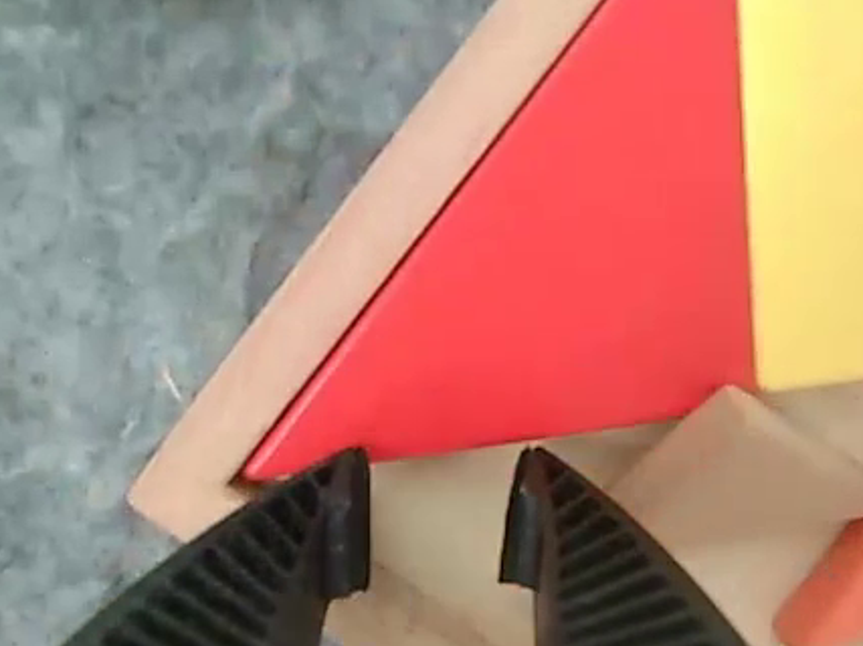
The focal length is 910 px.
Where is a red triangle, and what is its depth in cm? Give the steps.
Position in the image: (572, 299)
Endpoints: (480, 163), (753, 375)
Size in the image = √((753 - 480)² + (375 - 163)²) = 346 px
Physical size ≈ 5.0 cm
Distance = focal length × physical size / size in the image = 910 × 5.0 / 346 = 13.2 cm
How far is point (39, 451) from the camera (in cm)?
13.0
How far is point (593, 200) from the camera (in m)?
0.126
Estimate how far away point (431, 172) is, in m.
0.124
